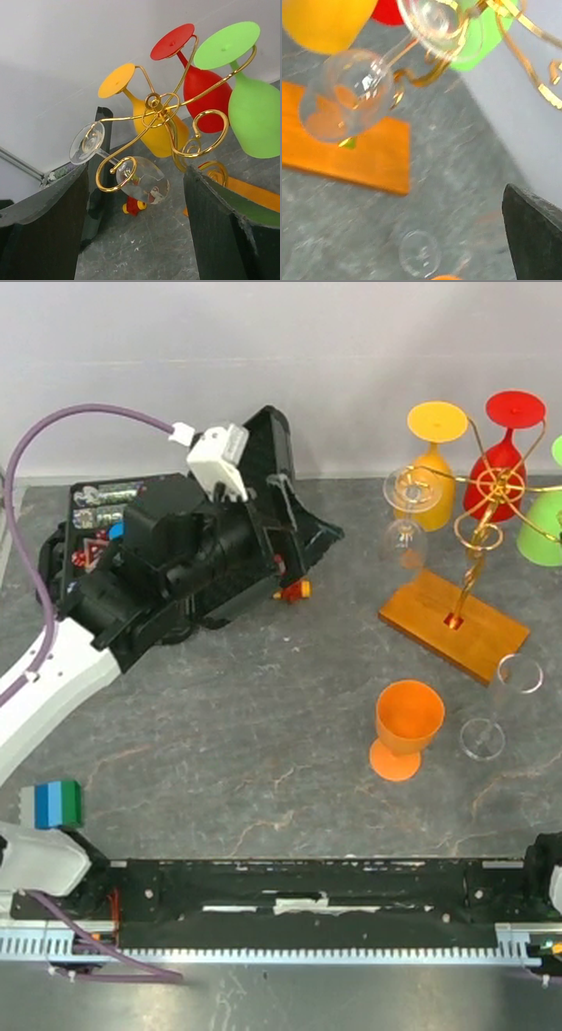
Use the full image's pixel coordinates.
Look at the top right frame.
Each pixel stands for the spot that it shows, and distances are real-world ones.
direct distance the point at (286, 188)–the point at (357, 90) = 0.231 m
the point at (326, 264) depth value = 0.477 m
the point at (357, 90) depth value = 0.315 m
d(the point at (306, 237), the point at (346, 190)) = 0.089 m
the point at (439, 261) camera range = 0.580 m
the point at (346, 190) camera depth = 0.537 m
